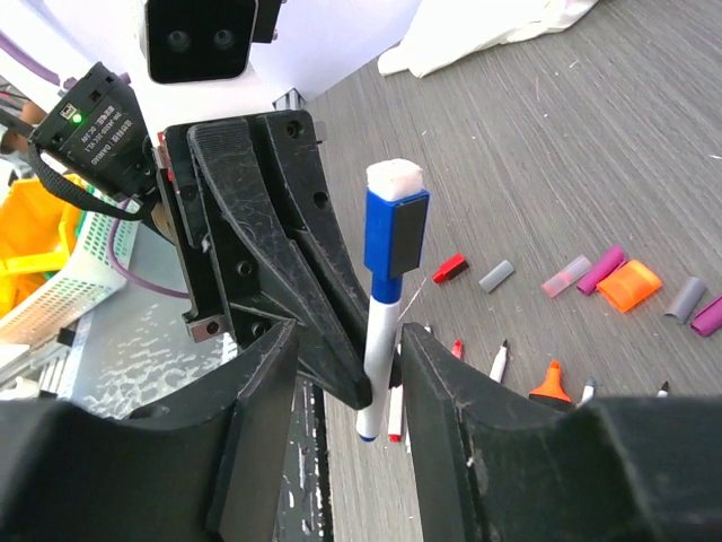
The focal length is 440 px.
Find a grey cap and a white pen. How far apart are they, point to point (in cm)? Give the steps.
Grey cap: pixel (693, 290), depth ≈ 28.7 cm
White pen: pixel (500, 361), depth ≈ 33.8 cm
Gap across the image ≈ 12.4 cm
Depth gap = 33.8 - 28.7 = 5.1 cm
Straight-line distance = √(gap across the image² + depth gap²) = √(12.4² + 5.1²) = 13.4 cm
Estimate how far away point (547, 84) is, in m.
0.452
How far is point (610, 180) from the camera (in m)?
0.364
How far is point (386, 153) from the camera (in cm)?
54.4
